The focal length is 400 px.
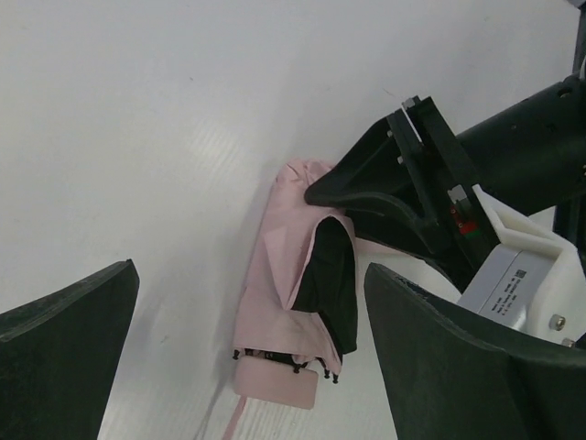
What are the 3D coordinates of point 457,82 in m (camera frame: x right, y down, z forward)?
(0.176, -0.148, 0.440)

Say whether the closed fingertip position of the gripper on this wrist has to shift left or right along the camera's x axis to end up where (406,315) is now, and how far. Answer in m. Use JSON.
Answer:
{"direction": "right", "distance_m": 0.046}

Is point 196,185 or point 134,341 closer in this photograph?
point 134,341

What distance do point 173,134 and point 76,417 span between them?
248 millimetres

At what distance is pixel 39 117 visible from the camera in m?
0.279

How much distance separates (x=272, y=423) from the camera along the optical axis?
272 millimetres

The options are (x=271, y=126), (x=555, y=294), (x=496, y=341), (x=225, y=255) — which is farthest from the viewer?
(x=271, y=126)

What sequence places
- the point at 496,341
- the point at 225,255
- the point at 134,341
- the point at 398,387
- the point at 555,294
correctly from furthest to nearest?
the point at 225,255 > the point at 134,341 > the point at 555,294 > the point at 398,387 > the point at 496,341

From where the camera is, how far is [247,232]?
1.011 feet

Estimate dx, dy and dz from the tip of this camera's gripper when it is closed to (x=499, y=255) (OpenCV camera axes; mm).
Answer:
(99, -4, 18)

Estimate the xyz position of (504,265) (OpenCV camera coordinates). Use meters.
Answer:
(0.083, 0.018, 0.162)

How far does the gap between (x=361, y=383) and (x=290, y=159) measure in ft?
0.616

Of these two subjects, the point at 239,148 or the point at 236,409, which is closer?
the point at 236,409

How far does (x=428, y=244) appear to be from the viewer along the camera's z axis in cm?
20.3

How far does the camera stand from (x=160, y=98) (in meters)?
0.317

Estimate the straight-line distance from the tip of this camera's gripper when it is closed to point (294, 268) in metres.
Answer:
0.103

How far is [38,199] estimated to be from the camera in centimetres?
26.3

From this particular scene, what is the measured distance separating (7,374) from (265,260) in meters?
0.214

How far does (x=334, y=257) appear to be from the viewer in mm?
251

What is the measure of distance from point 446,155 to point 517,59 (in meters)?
0.373

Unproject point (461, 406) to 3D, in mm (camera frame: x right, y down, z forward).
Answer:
(33, 36, 79)

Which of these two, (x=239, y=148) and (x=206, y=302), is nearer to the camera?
(x=206, y=302)

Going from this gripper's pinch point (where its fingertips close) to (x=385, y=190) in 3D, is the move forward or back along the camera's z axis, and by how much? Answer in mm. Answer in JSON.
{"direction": "forward", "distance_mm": 94}

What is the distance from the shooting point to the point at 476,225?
7.61 inches

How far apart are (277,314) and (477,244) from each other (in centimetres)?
12.7

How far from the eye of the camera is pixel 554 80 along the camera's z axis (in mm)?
500

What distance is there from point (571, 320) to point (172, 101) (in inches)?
11.61
